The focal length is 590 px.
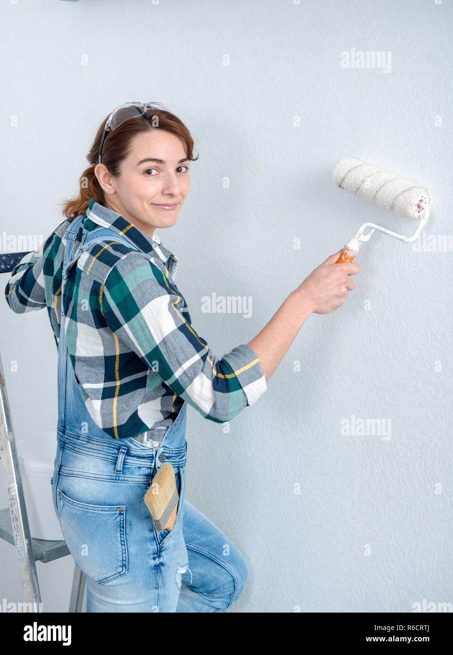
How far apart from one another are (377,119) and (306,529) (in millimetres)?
771

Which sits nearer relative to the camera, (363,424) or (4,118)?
(363,424)

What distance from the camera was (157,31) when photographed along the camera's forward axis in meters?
1.17

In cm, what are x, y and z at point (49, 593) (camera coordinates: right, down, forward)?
(-47, 70, 155)

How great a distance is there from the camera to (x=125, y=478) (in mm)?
858

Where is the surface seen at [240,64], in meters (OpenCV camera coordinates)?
(0.03, -0.49, 1.09)

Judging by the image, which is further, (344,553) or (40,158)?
(40,158)

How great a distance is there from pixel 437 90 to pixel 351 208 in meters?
0.22

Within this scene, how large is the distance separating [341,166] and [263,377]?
1.27 feet

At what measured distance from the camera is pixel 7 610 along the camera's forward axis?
4.90 ft

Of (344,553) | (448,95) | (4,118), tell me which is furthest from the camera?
(4,118)

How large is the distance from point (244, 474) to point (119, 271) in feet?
2.04

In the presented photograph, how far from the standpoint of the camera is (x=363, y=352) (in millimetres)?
1046

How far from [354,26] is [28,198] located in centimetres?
82

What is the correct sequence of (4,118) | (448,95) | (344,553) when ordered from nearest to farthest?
(448,95)
(344,553)
(4,118)

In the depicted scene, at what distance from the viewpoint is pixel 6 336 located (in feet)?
4.80

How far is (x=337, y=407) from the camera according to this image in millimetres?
1088

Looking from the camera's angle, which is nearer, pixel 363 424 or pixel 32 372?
pixel 363 424

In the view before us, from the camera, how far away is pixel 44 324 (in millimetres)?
1445

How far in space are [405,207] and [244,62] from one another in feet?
1.44

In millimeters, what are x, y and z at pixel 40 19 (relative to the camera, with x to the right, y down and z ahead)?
(-408, -676, 1288)

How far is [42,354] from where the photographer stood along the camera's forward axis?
57.4 inches

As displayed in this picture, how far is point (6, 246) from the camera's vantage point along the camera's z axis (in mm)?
1408
